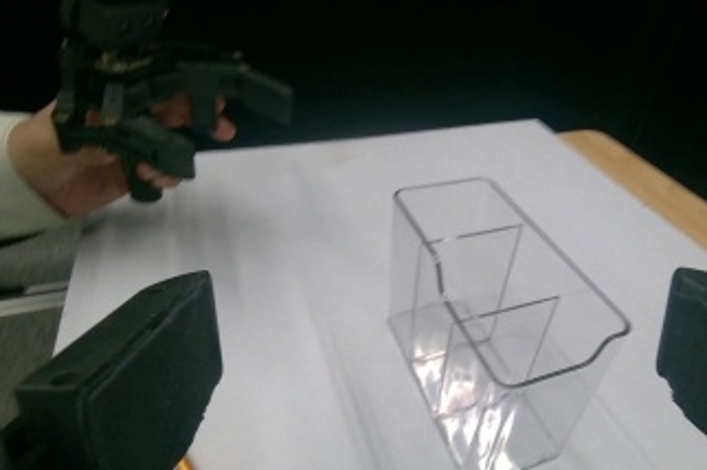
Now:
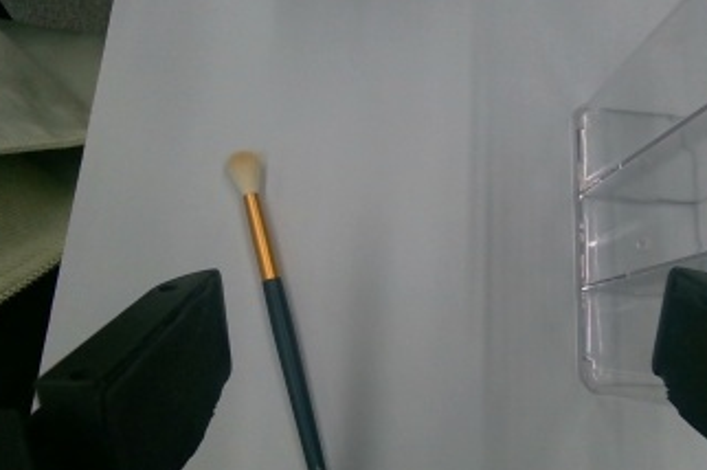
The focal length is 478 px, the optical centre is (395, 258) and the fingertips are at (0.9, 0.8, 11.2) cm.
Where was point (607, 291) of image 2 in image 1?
[456, 413]
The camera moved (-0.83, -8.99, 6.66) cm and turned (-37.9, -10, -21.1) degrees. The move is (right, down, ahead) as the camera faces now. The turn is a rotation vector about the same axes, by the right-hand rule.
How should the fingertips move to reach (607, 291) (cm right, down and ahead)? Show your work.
Same point in image 1: (456, 413)
Lens distortion: small
Without the rotation = (456, 413) rotated by (37.9, 10, 21.1) degrees = (542, 120)
Disparity in y = 120 − 291 = -171 px
Pixels from centre = 120 − 258 = -138 px
Depth = (focal length × move down − pixels from centre × move ahead) / disparity = (478 × (-8.99) − (-138) × 6.66) / (-171) = (-4297.22 − (-919.08)) / (-171) = -3378.14 / (-171) = 19.8 cm
Right of the camera = (x − centre x) × depth / focal length = (607 − 395) × 19.8 / 478 = 8.8 cm
Down from the camera = (y − centre y) × depth / focal length = (291 − 258) × 19.8 / 478 = 1.4 cm
From the fingertips = (right, down, depth) − fingertips = (8.8, 1.4, 19.8) − (0.9, 0.8, 11.2) = (7.9, 0.6, 8.6) cm
Is that point where the fingertips would close? no
